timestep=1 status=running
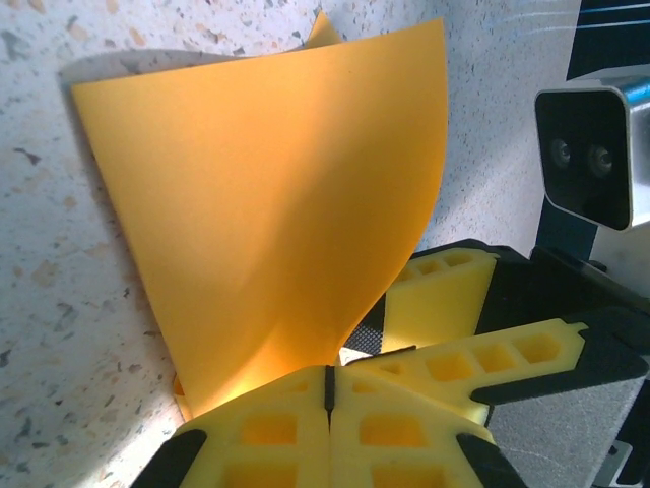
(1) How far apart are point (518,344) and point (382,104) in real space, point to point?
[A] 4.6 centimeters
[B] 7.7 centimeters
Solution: [B]
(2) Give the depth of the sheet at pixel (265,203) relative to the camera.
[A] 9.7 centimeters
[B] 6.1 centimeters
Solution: [A]
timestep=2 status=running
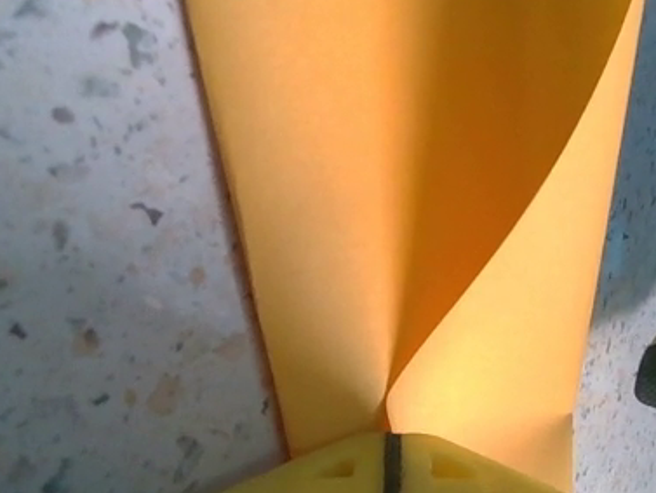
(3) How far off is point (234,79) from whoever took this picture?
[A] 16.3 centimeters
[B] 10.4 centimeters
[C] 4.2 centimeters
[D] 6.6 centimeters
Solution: [D]
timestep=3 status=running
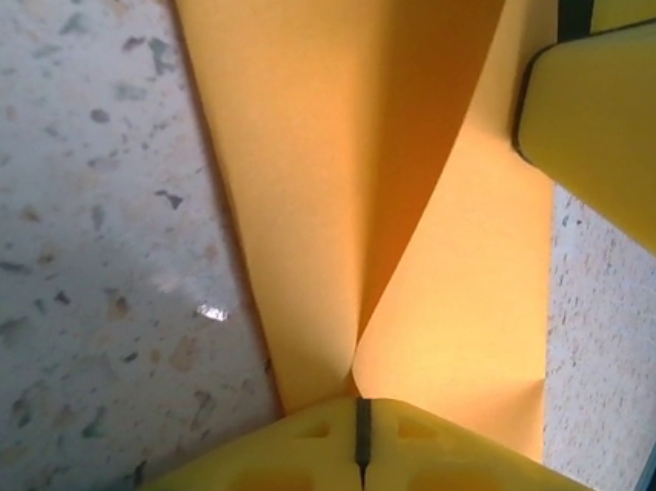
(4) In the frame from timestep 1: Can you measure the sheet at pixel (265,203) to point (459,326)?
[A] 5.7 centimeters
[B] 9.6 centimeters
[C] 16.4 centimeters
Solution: [B]
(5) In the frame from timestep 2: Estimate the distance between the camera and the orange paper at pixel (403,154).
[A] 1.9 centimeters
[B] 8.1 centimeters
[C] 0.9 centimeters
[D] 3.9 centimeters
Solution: [B]
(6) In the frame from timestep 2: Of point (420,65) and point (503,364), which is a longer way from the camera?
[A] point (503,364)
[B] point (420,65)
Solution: [A]
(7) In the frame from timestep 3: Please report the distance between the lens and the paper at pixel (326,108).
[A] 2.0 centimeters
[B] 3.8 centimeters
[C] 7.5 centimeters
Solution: [C]
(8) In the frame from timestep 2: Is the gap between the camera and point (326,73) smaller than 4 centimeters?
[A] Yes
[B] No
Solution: [B]
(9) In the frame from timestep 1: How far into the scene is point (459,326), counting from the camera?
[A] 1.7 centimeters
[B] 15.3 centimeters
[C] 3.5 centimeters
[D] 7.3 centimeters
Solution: [B]
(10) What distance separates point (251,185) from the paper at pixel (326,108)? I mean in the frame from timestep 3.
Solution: 1.4 centimeters
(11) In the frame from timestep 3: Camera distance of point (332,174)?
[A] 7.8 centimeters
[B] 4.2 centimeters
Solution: [A]
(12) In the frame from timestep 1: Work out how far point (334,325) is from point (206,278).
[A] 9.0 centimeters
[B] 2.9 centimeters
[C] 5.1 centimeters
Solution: [C]
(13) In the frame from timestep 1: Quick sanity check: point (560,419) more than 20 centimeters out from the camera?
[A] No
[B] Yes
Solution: [A]
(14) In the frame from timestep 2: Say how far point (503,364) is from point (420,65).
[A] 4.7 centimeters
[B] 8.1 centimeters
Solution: [A]
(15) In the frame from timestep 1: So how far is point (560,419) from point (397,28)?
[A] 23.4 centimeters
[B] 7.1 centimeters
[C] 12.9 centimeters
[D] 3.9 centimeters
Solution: [C]
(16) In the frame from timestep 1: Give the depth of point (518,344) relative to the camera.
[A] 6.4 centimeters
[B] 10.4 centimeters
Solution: [B]
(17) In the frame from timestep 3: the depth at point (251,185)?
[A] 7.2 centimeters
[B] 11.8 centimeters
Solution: [A]
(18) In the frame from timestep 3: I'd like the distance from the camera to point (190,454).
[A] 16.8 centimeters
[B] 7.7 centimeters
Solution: [B]
